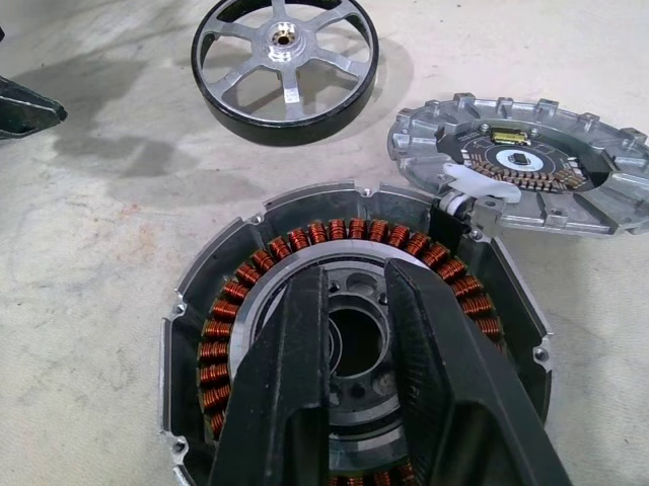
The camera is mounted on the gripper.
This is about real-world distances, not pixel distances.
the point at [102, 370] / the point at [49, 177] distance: 4 inches
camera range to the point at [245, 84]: 7 inches
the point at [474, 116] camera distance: 6 inches
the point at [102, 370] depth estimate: 5 inches
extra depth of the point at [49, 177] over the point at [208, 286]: 2 inches
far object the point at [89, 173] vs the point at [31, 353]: The point at [89, 173]
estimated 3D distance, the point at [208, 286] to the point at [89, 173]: 4 inches
